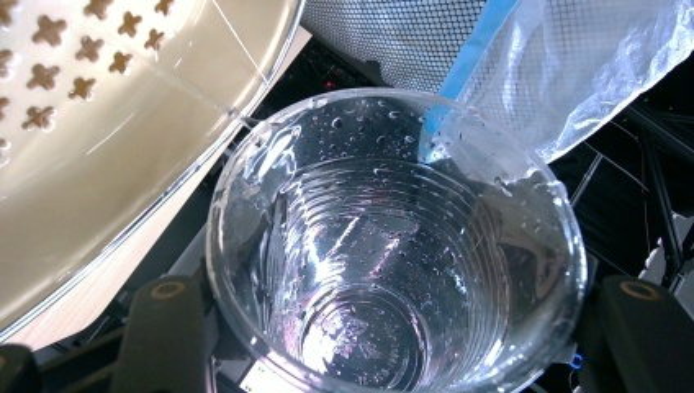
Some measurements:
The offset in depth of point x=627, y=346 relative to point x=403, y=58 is -21.5 centimeters.
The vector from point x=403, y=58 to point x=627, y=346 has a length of 25.1 centimeters.
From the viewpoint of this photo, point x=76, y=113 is 9.6 centimeters away.
